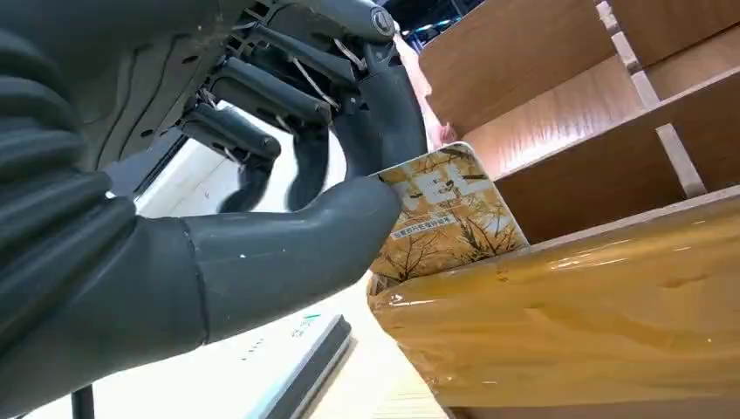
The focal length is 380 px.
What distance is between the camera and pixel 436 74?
0.782 feet

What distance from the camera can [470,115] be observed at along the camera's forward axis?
0.25 meters

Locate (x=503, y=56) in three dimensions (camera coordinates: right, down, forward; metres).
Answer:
(0.073, -0.094, 0.220)

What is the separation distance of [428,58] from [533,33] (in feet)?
0.20

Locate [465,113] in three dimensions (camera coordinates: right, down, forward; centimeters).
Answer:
(5.7, -6.8, 24.8)

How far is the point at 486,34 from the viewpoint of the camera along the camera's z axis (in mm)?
216

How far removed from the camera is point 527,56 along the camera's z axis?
21.6cm

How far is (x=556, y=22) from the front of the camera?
0.20 metres

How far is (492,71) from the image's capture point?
227 millimetres

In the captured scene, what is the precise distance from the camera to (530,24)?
0.21m

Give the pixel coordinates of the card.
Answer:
(449, 214)

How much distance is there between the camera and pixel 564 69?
0.704 ft
